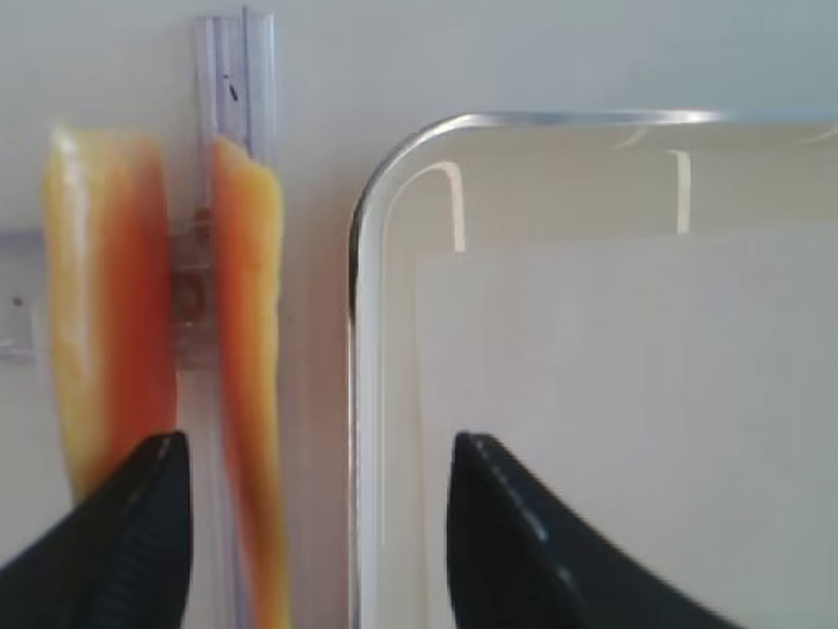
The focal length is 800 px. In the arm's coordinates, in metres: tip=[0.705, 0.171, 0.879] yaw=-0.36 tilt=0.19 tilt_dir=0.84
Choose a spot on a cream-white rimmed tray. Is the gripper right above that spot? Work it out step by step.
Cream-white rimmed tray: at (355, 413)
Spot straight below the gripper: (292, 319)
Gap right in the picture ≈ 0.017 m
Gap up in the picture ≈ -0.026 m
Picture right, in the arm's axes = (cos(yaw), sin(yaw)) = (cos(-0.36), sin(-0.36)) = (0.936, -0.352)
Picture up, in the arm's axes = (-sin(yaw), cos(yaw)) = (0.352, 0.936)
Move = gap right × picture right + gap up × picture up = 0.017 × (0.936, -0.352) + (-0.026) × (0.352, 0.936) = (0.007, -0.030) m
New position = tip + move = (0.705, 0.171) + (0.007, -0.030) = (0.712, 0.141) m
Length of the move = √(0.007² + (-0.030)²) = 0.031 m
Lined up (within 0.02 m)? 0.031 ≥ 0.02, so no
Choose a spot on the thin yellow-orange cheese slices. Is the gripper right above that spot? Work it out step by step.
Thin yellow-orange cheese slices: at (249, 413)
Spot straight below the gripper: (292, 319)
Gap right in the picture ≈ -0.011 m
Gap up in the picture ≈ 0.010 m, after correcting for the viewing angle (in raw pixels, the point is below the landing spot)
Picture right, in the arm's axes = (cos(yaw), sin(yaw)) = (cos(-0.36), sin(-0.36)) = (0.936, -0.352)
Picture up, in the arm's axes = (-sin(yaw), cos(yaw)) = (0.352, 0.936)
Move = gap right × picture right + gap up × picture up = -0.011 × (0.936, -0.352) + 0.010 × (0.352, 0.936) = (-0.007, 0.013) m
New position = tip + move = (0.705, 0.171) + (-0.007, 0.013) = (0.698, 0.184) m
Length of the move = √((-0.007)² + 0.013²) = 0.015 m
Lined up (within 0.02 m)? 0.015 < 0.02, so yes
